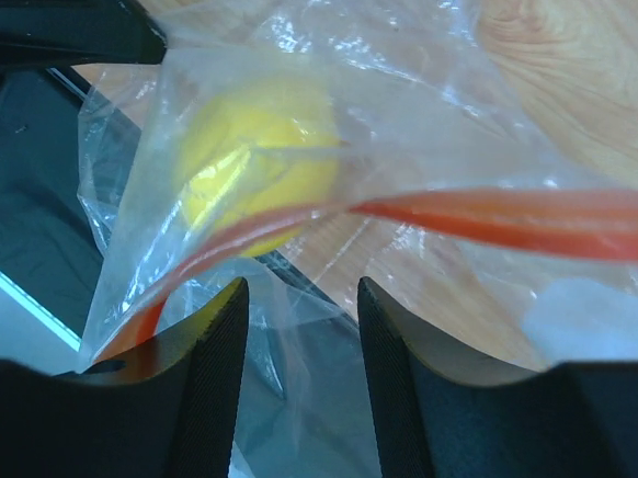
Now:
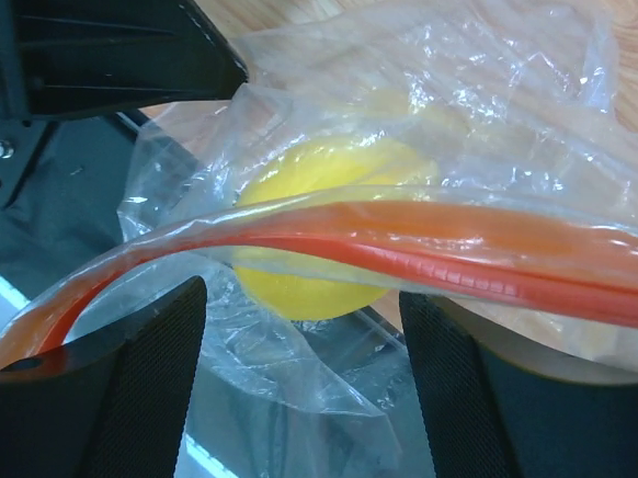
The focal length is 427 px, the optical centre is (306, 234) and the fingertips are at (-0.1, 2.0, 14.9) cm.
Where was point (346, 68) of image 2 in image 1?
[257, 32]
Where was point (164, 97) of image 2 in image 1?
[85, 58]
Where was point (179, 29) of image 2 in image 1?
out of view
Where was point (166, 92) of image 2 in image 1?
[86, 54]
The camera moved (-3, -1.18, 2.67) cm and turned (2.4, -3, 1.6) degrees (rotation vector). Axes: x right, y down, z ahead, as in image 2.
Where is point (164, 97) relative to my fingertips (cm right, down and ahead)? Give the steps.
Same point in image 1: (85, 58)
Lens distortion: small
With the camera's turn undone = (85, 58) rotated by (-2.4, 3, -1.6) degrees = (111, 88)
Shift in x = 111 - 164 = -53 px
Pixels from centre = 111 - 306 = -195 px
Depth = (focal length * move right - pixels from centre * move ahead) / shift = (427 * (-3) - (-195) * 2.67) / (-53) = (-1281 - (-520.65)) / (-53) = -760.35 / (-53) = 14.3 cm
Right of the camera = (x - centre x) * depth / focal length = (164 - 306) * 14.3 / 427 = -4.8 cm
Down from the camera = (y - centre y) * depth / focal length = (97 - 234) * 14.3 / 427 = -4.6 cm
From the fingertips = (right, down, depth) - fingertips = (-4.8, -4.6, 14.3) - (-0.1, 2.0, 14.9) = (-4.7, -6.6, -0.6) cm
Would closing now pinch that exact spot? no
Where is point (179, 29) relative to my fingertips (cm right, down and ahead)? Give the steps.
Same point in image 1: out of view, so can't triangulate
Estimated depth: about 14.0 cm
Right of the camera = (x - centre x) * depth / focal length = (179 - 306) * 14.0 / 427 = -4.2 cm
Down from the camera = (y - centre y) * depth / focal length = (29 - 234) * 14.0 / 427 = -6.7 cm
From the fingertips = (right, down, depth) - fingertips = (-4.2, -6.7, 14.0) - (-0.1, 2.0, 14.9) = (-4.1, -8.7, -0.9) cm
Would closing now pinch that exact spot? no
